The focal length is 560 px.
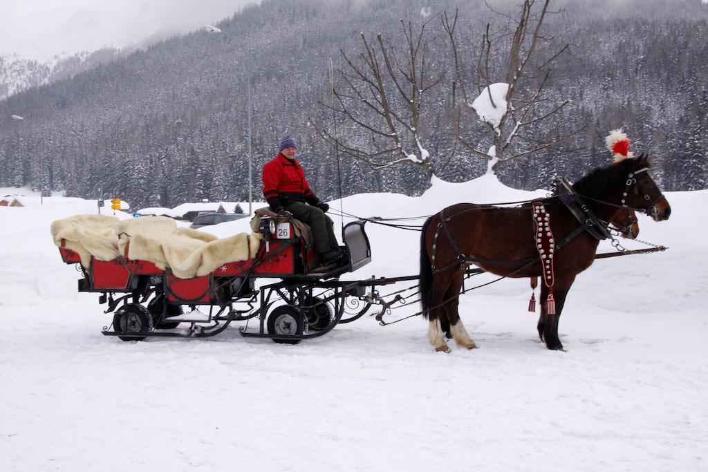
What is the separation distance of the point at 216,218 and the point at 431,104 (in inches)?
1906

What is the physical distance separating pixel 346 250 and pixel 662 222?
552 cm

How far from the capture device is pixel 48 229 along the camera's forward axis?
1641 cm

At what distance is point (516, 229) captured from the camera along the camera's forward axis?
6.03 metres

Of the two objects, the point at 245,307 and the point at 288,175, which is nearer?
the point at 288,175

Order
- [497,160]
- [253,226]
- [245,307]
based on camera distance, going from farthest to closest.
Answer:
[497,160] → [245,307] → [253,226]

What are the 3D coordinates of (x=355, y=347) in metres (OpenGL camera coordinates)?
(0.01, -1.25, -6.27)

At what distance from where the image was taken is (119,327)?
6.99 m

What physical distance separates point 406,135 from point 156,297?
7048 cm

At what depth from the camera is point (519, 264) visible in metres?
6.02

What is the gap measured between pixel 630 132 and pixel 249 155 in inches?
2121

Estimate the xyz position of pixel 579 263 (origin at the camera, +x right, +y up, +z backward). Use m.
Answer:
(2.38, -0.29, -5.88)

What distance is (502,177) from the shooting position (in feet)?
181

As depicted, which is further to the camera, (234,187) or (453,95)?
(234,187)

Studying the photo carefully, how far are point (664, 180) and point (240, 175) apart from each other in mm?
51051

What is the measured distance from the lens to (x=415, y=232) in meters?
11.5

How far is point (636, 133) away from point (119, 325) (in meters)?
64.4

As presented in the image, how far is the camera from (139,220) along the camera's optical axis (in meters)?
6.98

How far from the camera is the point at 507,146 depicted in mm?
12773

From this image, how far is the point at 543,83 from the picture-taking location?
12406 millimetres

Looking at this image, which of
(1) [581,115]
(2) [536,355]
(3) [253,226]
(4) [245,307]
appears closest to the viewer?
(2) [536,355]

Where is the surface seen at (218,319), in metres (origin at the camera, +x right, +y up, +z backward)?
(-1.66, -1.03, -6.84)

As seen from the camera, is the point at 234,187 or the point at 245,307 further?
the point at 234,187
